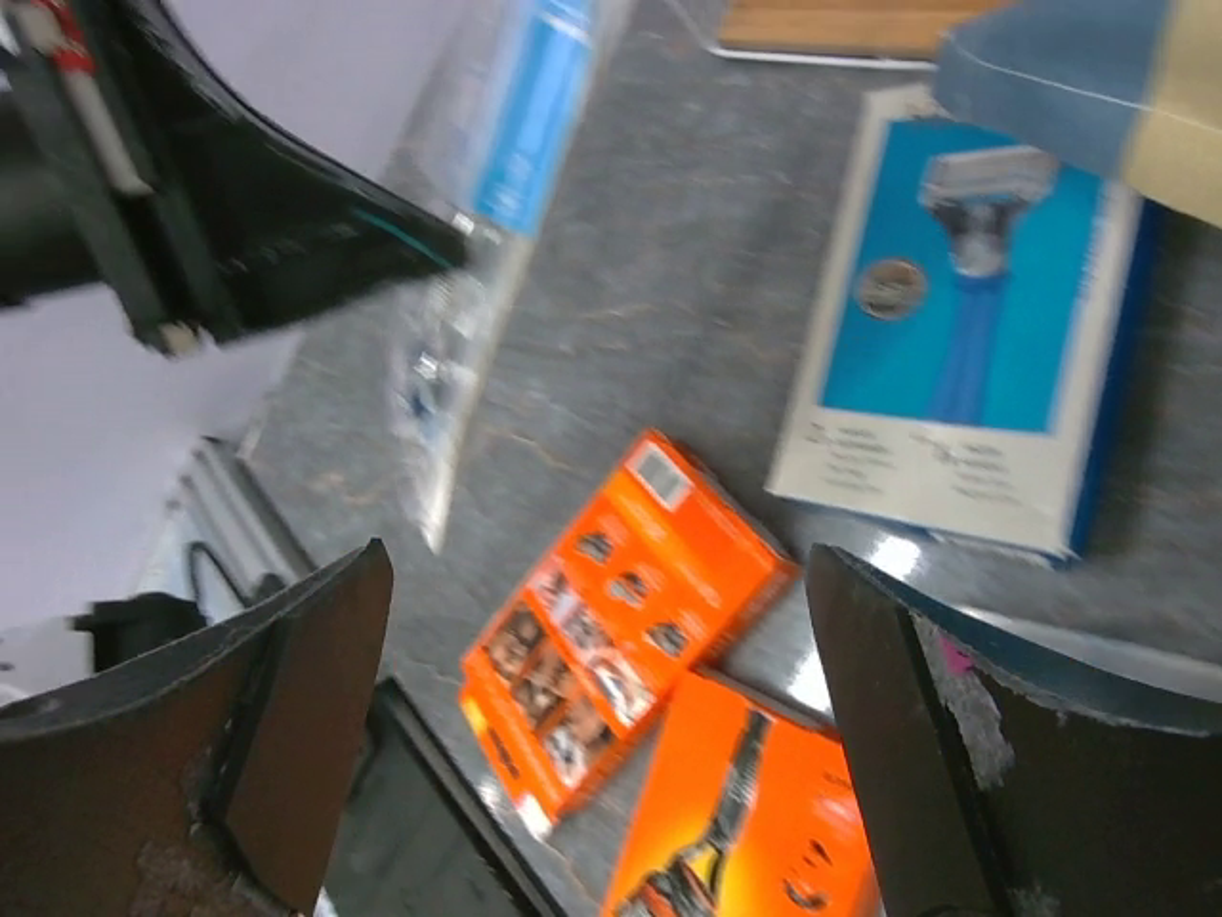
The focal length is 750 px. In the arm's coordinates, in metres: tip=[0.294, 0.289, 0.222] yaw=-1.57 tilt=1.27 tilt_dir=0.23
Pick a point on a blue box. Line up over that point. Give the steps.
Blue box: at (951, 405)
Where the gripper would land: (896, 638)
Offset right in the picture ~ 0.041 m
Offset up in the picture ~ 0.082 m
Picture right, in the arm's axes = (cos(yaw), sin(yaw)) = (cos(-1.57), sin(-1.57)) = (0.001, -1.000)
Picture up, in the arm's axes = (-sin(yaw), cos(yaw)) = (1.000, 0.001)
Move = offset right * picture right + offset up * picture up = 0.041 * (0.001, -1.000) + 0.082 * (1.000, 0.001) = (0.082, -0.041) m
New position = tip + move = (0.294, 0.289) + (0.082, -0.041) = (0.376, 0.248) m
Distance to move = sqrt(0.082**2 + (-0.041)**2) = 0.092 m
Lined up to begin with (within 0.02 m)? 0.092 >= 0.02, so no
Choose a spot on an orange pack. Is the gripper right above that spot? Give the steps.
Orange pack: at (659, 574)
Where the gripper would land: (896, 638)
Offset right in the picture ~ -0.099 m
Offset up in the picture ~ 0.034 m
Picture right, in the arm's axes = (cos(yaw), sin(yaw)) = (cos(-1.57), sin(-1.57)) = (0.001, -1.000)
Picture up, in the arm's axes = (-sin(yaw), cos(yaw)) = (1.000, 0.001)
Move = offset right * picture right + offset up * picture up = -0.099 * (0.001, -1.000) + 0.034 * (1.000, 0.001) = (0.034, 0.099) m
New position = tip + move = (0.294, 0.289) + (0.034, 0.099) = (0.328, 0.388) m
Distance to move = sqrt(0.034**2 + 0.099**2) = 0.105 m
Lined up (within 0.02 m)? 0.105 >= 0.02, so no
